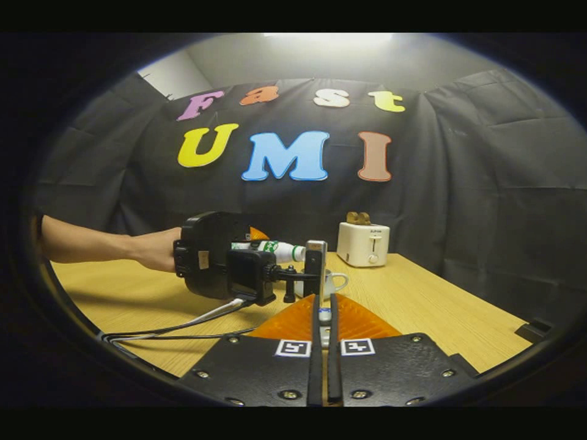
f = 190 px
- the spot at pixel (432,296) depth: 28.8 cm
- estimated 3D distance, the spot at pixel (454,213) to the spot at pixel (337,173): 52.6 cm
- lens-to-spot at pixel (464,199) distance: 44.5 cm
